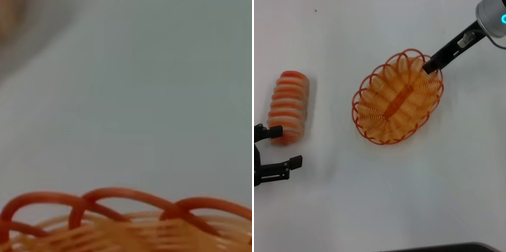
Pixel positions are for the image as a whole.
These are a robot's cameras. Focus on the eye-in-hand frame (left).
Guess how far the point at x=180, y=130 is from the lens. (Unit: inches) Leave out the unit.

11.5

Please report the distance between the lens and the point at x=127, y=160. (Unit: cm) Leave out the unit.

29.4

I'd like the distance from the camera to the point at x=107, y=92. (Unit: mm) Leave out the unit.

310

